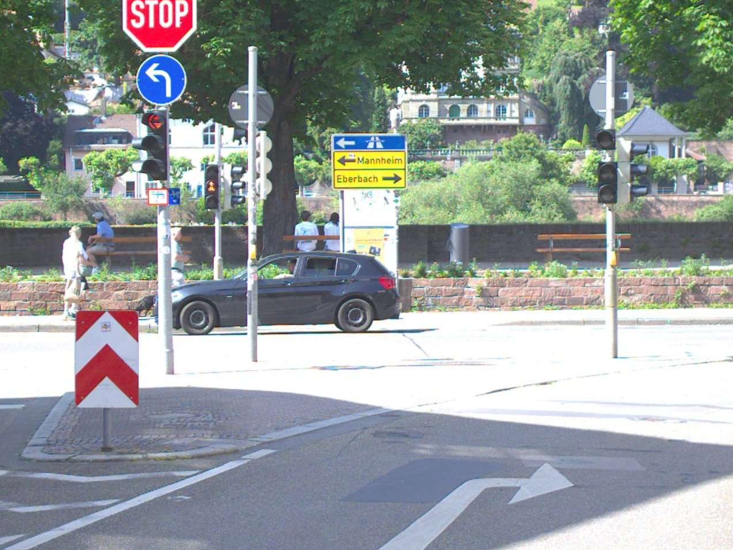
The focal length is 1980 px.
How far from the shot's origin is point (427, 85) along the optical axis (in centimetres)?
4303

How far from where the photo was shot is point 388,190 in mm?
39862

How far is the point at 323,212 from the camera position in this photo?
42070mm

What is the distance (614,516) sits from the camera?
1241 cm

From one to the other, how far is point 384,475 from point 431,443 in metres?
2.22

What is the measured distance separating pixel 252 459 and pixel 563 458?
249cm

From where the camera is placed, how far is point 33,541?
11110 mm

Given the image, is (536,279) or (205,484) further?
(536,279)

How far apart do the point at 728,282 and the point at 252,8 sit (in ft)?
36.7

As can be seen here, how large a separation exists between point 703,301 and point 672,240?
9944mm

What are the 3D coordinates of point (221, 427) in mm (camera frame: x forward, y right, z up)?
(17278, -1265, -1326)

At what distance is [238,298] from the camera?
110ft

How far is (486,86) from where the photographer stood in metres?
43.2

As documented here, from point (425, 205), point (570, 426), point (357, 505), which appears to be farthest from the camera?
point (425, 205)

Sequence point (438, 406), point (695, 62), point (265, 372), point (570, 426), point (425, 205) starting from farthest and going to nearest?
point (695, 62), point (425, 205), point (265, 372), point (438, 406), point (570, 426)

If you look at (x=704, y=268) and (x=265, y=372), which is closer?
(x=265, y=372)

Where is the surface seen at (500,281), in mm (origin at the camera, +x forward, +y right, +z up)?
(39790, 2689, -135)

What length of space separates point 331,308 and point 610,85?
8.62 m

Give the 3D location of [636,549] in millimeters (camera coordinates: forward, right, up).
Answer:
(11067, 1508, -1524)

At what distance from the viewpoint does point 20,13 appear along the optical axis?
42.3 meters

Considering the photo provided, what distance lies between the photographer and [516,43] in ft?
139

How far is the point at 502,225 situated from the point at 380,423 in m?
31.2

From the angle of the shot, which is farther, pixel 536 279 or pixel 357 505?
pixel 536 279
